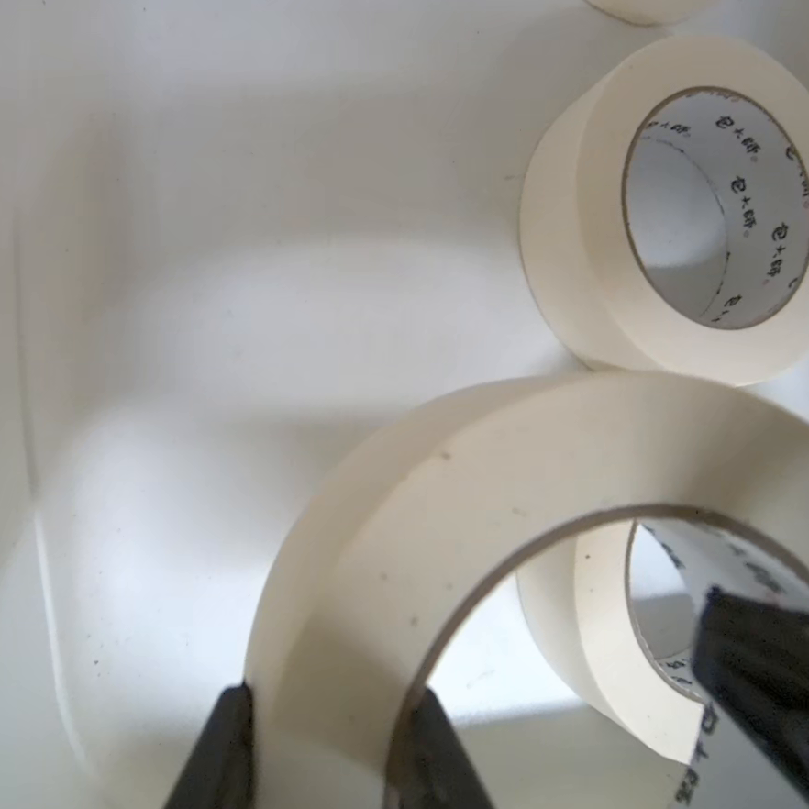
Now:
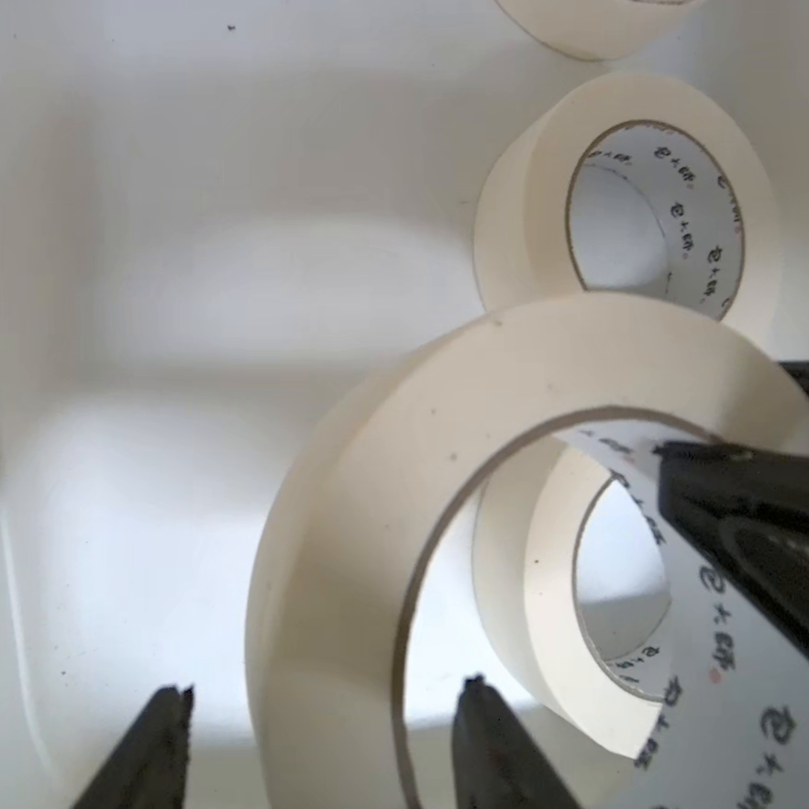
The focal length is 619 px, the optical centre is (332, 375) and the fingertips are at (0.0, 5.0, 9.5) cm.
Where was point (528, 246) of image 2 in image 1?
[583, 238]
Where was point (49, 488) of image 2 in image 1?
[82, 479]
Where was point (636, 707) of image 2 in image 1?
[688, 711]
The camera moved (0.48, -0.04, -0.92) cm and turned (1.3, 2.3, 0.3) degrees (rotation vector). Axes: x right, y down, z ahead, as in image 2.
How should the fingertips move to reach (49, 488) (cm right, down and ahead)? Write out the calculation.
In image 1: (82, 479)
Lens distortion: small
With the camera's turn undone = (82, 479) rotated by (-1.3, -2.3, -0.3) degrees = (52, 497)
Shift in y = 497 - 488 = 9 px, too small to triangulate
Depth by eye: about 19.8 cm
Right of the camera: about -9.1 cm
Down from the camera: about 3.4 cm
Offset = (right, down, depth) - fingertips = (-9.1, 3.4, 19.8) - (0.0, 5.0, 9.5) = (-9.1, -1.6, 10.3) cm
Between the fingers? no
